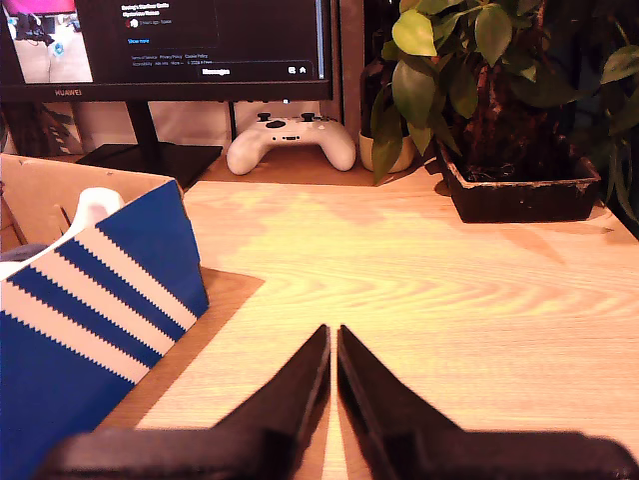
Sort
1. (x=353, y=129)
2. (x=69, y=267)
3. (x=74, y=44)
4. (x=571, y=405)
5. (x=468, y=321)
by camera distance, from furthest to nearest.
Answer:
(x=353, y=129)
(x=74, y=44)
(x=468, y=321)
(x=571, y=405)
(x=69, y=267)

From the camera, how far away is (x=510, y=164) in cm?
48.0

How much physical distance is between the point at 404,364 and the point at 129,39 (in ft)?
1.27

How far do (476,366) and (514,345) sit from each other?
0.111 ft

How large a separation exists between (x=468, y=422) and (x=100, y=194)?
0.870 feet

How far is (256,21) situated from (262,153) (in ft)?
0.63

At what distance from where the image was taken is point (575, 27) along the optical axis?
35.2cm

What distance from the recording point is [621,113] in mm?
355

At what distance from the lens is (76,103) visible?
0.65m

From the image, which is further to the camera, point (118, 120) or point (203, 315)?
point (118, 120)

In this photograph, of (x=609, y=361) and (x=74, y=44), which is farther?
(x=74, y=44)

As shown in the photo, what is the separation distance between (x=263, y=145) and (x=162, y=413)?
371 millimetres

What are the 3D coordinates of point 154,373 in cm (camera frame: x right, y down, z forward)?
(-11.2, 8.8, 29.9)

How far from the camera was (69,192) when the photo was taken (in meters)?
0.34

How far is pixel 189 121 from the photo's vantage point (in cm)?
63.3

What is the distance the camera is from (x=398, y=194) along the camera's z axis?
0.50 m

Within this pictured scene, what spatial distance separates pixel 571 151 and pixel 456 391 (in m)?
0.31

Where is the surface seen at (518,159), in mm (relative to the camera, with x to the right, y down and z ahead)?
(203, -84, 479)

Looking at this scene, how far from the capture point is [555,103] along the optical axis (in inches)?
15.57

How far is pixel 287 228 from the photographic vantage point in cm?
44.8

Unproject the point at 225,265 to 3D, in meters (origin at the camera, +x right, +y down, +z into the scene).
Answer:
(-0.088, 0.023, 0.399)

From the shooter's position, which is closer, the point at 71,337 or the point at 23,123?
the point at 71,337

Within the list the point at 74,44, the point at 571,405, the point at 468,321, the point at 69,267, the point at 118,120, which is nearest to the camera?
the point at 69,267
